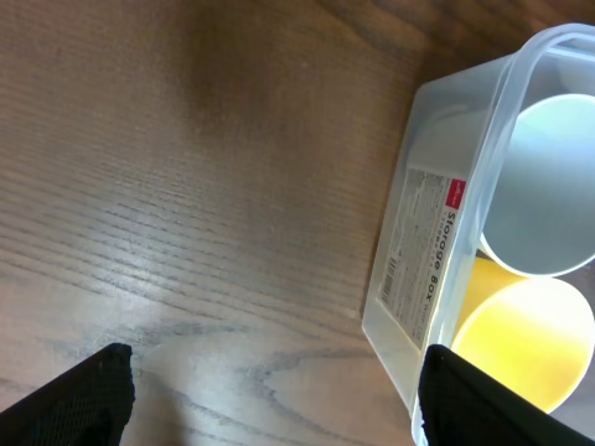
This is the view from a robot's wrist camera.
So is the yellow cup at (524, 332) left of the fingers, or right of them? right
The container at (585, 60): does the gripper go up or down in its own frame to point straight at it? up
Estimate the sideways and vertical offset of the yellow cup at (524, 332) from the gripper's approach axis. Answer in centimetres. right 12.9, down 6.7
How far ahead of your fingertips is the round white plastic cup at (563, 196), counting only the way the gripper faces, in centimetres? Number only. 11.4
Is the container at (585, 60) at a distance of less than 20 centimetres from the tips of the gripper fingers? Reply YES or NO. YES.
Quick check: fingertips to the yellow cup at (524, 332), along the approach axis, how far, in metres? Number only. 0.087
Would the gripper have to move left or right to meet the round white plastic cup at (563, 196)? right
